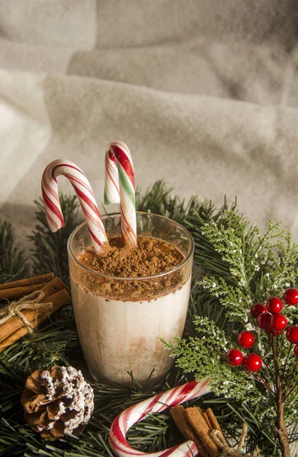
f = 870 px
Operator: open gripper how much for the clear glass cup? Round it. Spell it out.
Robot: Eight centimetres
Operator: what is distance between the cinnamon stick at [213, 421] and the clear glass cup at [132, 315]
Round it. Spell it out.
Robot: Eight centimetres
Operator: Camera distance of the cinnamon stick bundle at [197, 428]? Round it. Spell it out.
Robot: Fifty-three centimetres
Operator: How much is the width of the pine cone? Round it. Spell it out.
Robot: Four centimetres
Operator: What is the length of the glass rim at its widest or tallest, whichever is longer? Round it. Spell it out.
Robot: Eight centimetres
